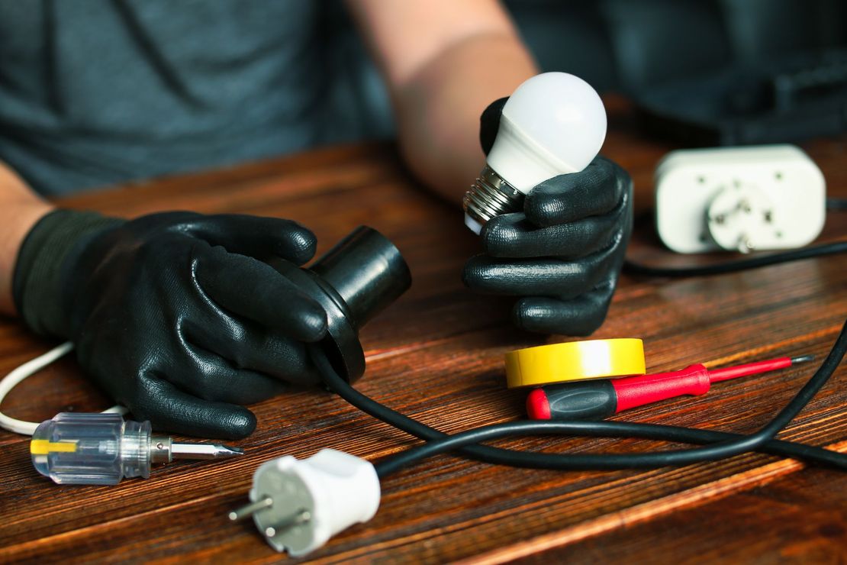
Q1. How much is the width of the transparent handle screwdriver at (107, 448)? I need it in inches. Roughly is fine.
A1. 1 in.

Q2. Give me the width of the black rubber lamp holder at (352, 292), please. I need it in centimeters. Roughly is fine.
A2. 6 cm.

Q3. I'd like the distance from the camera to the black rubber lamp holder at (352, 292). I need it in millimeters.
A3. 518 mm.

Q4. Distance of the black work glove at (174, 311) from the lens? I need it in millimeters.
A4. 512 mm.

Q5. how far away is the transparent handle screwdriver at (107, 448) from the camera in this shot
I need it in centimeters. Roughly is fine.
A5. 48 cm.

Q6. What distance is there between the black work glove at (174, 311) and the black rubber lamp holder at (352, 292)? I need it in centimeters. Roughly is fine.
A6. 8 cm.

